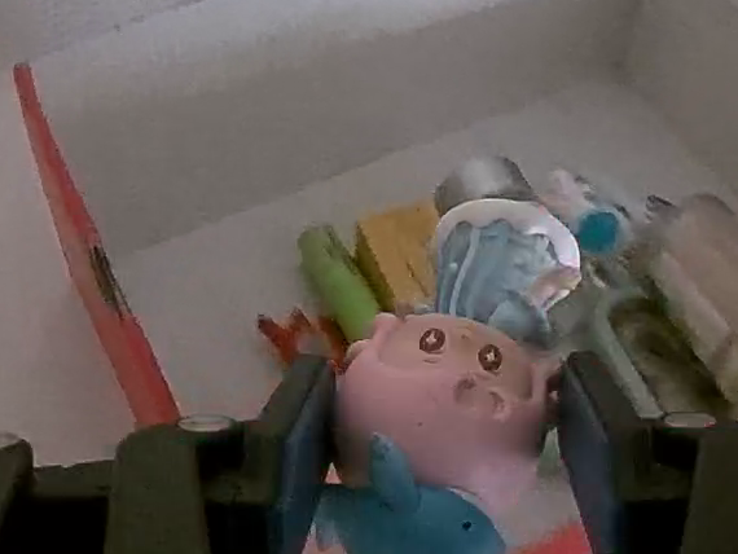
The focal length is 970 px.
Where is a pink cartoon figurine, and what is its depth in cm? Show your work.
Position in the image: (452, 390)
Edge pixels: (339, 387), (545, 431)
Apparent size = sqrt((545 - 339)^2 + (431 - 387)^2) = 211 px
Actual size: about 3.1 cm
Depth = focal length * actual size / apparent size = 970 * 3.1 / 211 = 14.3 cm
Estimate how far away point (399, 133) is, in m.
0.425
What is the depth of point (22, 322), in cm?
35.6
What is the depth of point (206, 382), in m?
0.341
